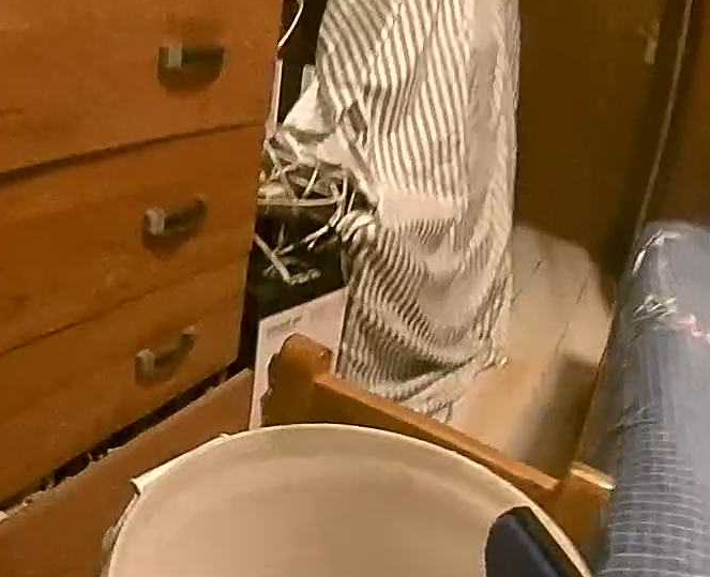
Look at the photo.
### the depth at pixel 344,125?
Roughly 48.4 in.

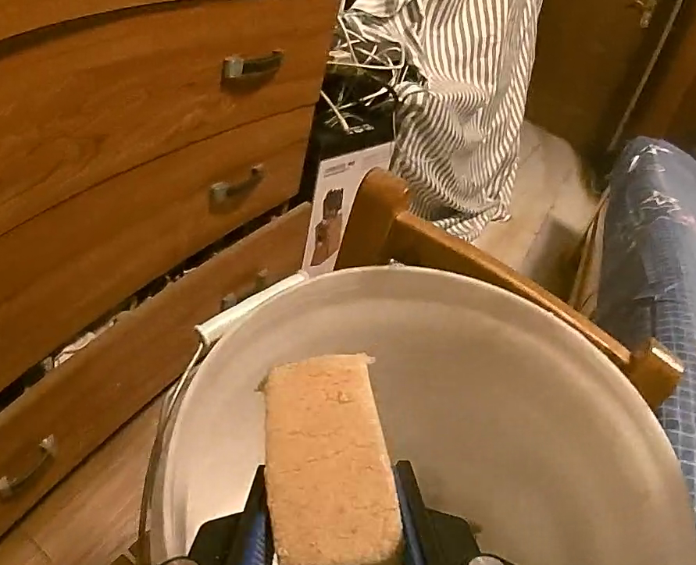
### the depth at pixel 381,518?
Roughly 3.4 in.

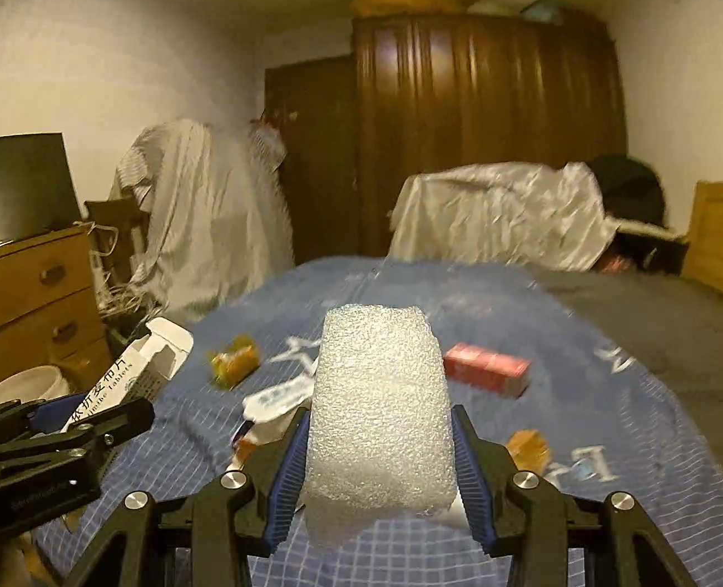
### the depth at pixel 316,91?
Roughly 100.3 in.

